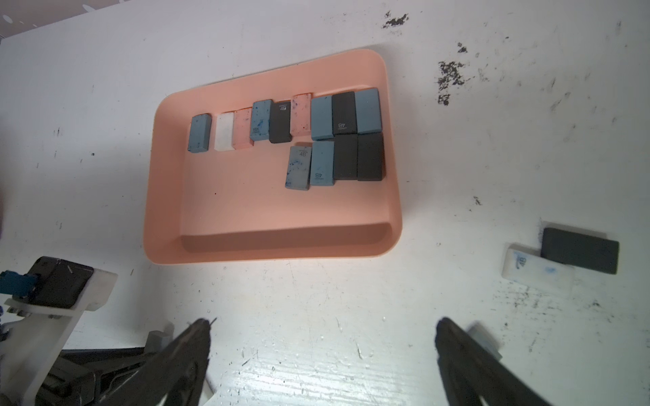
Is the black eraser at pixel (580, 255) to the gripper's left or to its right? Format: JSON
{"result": "right"}
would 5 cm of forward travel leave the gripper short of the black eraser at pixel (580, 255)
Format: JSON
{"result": true}
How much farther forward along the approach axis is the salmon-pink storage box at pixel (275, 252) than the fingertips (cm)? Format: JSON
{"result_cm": 13.5}
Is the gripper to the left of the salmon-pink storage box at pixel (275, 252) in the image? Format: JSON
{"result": false}
